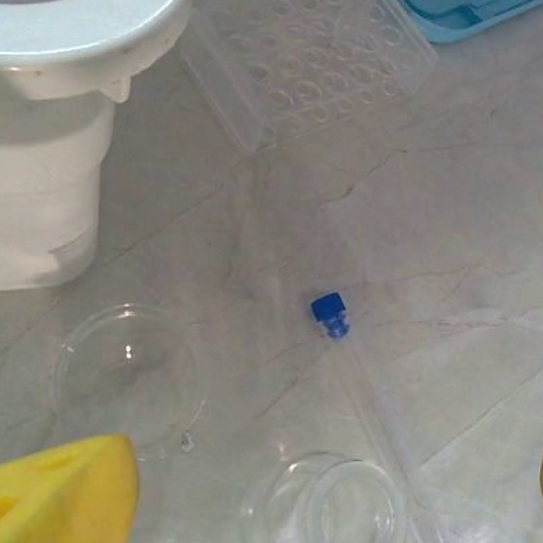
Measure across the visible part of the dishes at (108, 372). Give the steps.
Physical span ≈ 5.9 cm
Edges: (56, 367), (199, 383)
Apparent span = √((199 − 56)² + (383 − 367)²) = 144 px
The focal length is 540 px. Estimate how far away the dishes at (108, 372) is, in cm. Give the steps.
Distance from the camera = focal length × physical span / apparent span = 540 × 5.9 / 144 = 22.1 cm
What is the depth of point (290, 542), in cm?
22.4
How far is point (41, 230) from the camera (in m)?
0.171
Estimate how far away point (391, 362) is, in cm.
27.3
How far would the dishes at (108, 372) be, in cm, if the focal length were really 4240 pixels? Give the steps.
Distance from the camera = focal length × physical span / apparent span = 4240 × 5.9 / 144 = 173.7 cm
